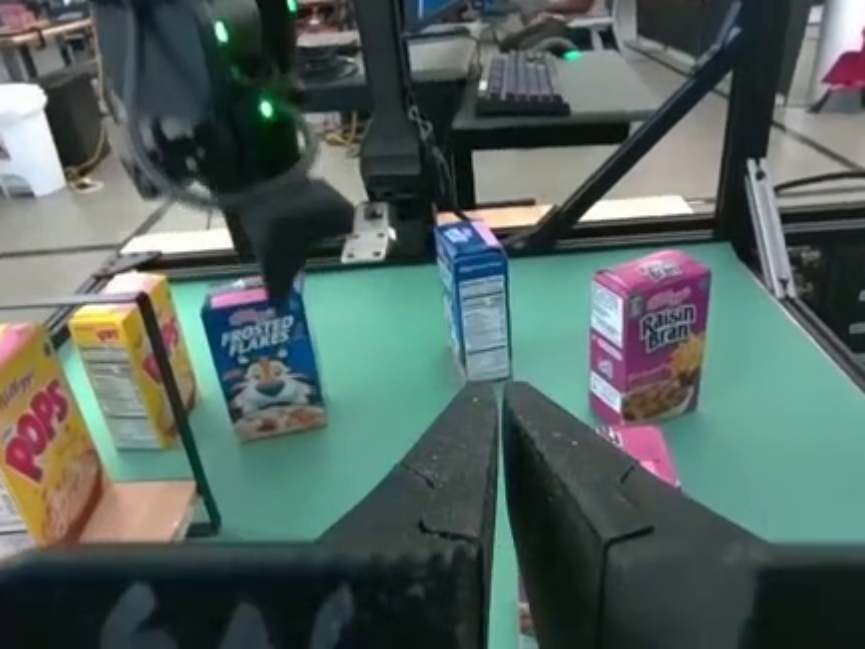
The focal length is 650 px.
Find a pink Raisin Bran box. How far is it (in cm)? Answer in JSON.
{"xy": [648, 322], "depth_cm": 44.2}
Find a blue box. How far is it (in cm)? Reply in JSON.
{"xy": [470, 252], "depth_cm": 49.6}
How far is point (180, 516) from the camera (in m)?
0.385
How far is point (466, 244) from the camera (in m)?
0.502
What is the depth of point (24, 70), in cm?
437.3
